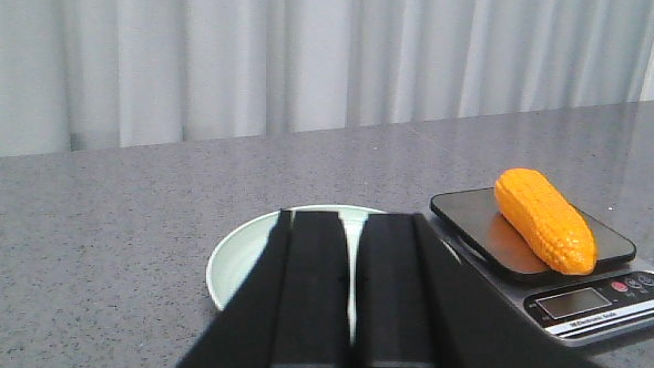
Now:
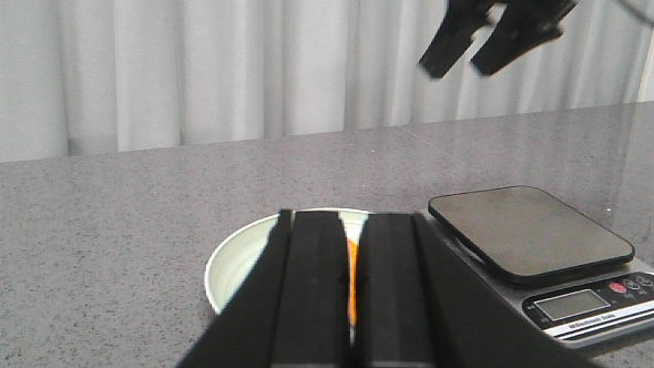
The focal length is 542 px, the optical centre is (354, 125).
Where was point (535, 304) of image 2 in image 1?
[537, 302]
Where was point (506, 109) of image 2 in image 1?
[508, 107]
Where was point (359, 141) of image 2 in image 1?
[361, 138]
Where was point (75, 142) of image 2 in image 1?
[78, 137]
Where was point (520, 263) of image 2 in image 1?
[522, 261]
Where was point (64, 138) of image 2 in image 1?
[67, 132]
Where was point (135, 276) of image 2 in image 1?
[137, 271]
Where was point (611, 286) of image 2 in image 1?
[613, 285]
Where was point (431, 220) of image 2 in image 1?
[432, 218]
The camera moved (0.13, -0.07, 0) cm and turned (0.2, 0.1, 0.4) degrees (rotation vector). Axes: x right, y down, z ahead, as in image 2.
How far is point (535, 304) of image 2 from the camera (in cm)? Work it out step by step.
Same point in image 1: (537, 302)
Lens distortion: small
Without the rotation = (537, 302) rotated by (-0.2, -0.1, -0.4) degrees = (537, 303)
Shift in x = 537 - 535 = 2 px, too small to triangulate
Estimated depth: about 40.0 cm
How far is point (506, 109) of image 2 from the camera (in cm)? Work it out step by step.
Same point in image 1: (508, 107)
Lens distortion: small
Without the rotation = (508, 107) rotated by (-0.2, -0.1, -0.4) degrees = (507, 108)
Shift in x = 507 - 506 = 1 px, too small to triangulate
Estimated depth: about 95.4 cm
